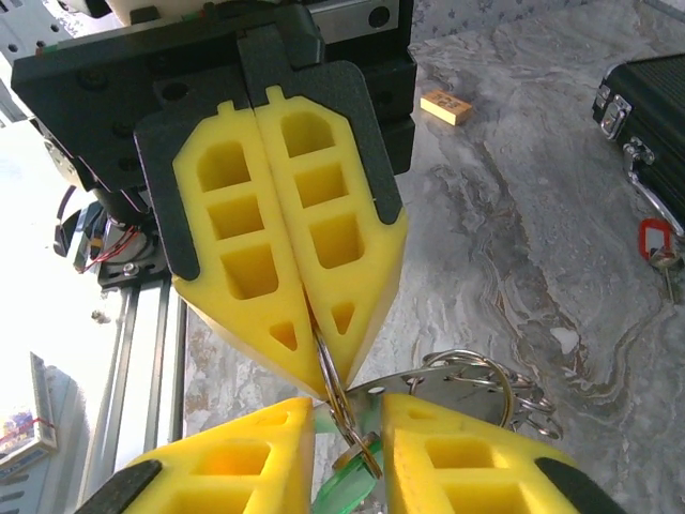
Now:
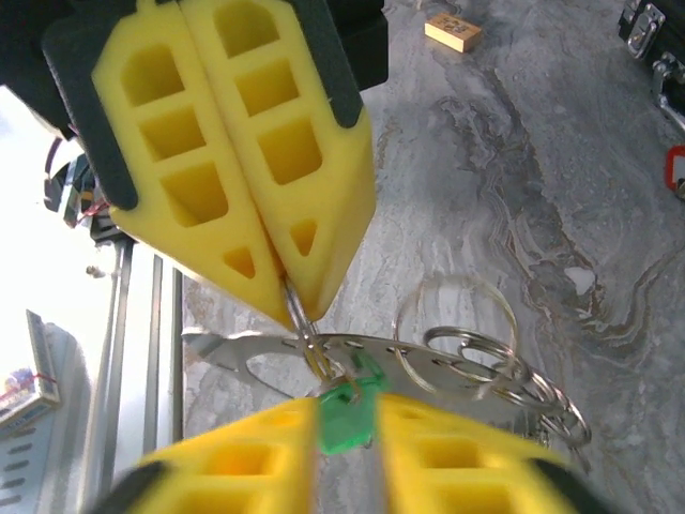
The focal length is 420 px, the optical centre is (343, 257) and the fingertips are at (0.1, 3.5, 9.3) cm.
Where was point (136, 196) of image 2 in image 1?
[198, 269]
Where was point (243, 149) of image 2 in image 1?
[296, 235]
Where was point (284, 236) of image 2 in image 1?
[325, 314]
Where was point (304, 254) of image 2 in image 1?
[342, 332]
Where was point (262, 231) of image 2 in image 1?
[306, 309]
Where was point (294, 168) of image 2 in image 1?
[338, 254]
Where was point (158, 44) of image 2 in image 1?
[232, 141]
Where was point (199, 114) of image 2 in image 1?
[261, 202]
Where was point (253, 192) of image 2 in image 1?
[301, 273]
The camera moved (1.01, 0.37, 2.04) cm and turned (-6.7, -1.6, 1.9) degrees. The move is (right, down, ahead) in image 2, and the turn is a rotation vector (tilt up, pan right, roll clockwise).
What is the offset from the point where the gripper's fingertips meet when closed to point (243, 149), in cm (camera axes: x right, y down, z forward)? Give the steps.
Same point in image 1: (296, 235)
Lens distortion: small
Without the rotation = (296, 235) rotated by (6.7, 1.6, -1.9) degrees = (306, 187)
Parallax in x = 306 − 243 = 63 px
Pixels from centre = 306 − 343 = -37 px
Depth = (focal length × move right − pixels from centre × move ahead) ÷ parallax = (420 × 1.01 − (-37) × 2.04) ÷ 63 = (424.2 − (-75.48)) ÷ 63 = 499.68 ÷ 63 = 7.9 cm
Right of the camera = (x − centre x) × depth ÷ focal length = (243 − 343) × 7.9 ÷ 420 = -1.9 cm
Down from the camera = (y − centre y) × depth ÷ focal length = (149 − 257) × 7.9 ÷ 420 = -2.0 cm
Offset = (right, down, depth) − fingertips = (-1.9, -2.0, 7.9) − (0.1, 3.5, 9.3) = (-2.0, -5.5, -1.4) cm
Is that point where the fingertips would close? no
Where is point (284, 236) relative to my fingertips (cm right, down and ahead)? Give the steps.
Same point in image 1: (325, 314)
Lens distortion: small
Without the rotation = (325, 314) rotated by (6.7, 1.6, -1.9) degrees = (338, 265)
Parallax in x = 338 − 284 = 54 px
Pixels from centre = 338 − 343 = -5 px
Depth = (focal length × move right − pixels from centre × move ahead) ÷ parallax = (420 × 1.01 − (-5) × 2.04) ÷ 54 = (424.2 − (-10.2)) ÷ 54 = 434.4 ÷ 54 = 8.0 cm
Right of the camera = (x − centre x) × depth ÷ focal length = (284 − 343) × 8.0 ÷ 420 = -1.1 cm
Down from the camera = (y − centre y) × depth ÷ focal length = (236 − 257) × 8.0 ÷ 420 = -0.4 cm
Offset = (right, down, depth) − fingertips = (-1.1, -0.4, 8.0) − (0.1, 3.5, 9.3) = (-1.2, -3.9, -1.3) cm
Is that point where the fingertips would close? no
